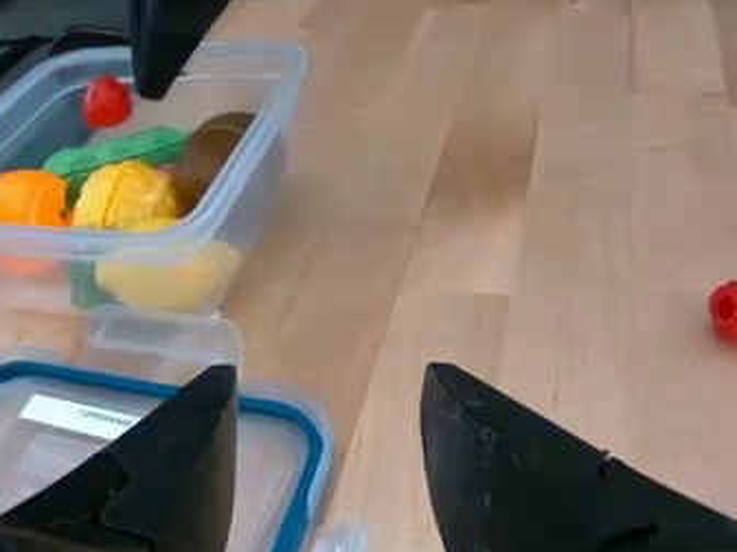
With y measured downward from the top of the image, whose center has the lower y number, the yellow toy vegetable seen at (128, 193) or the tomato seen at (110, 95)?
the tomato
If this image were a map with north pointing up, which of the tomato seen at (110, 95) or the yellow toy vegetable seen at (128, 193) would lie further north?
the tomato
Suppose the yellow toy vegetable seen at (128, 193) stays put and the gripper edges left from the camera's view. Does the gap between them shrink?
yes
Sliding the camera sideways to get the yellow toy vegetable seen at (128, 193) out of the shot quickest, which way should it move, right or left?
right
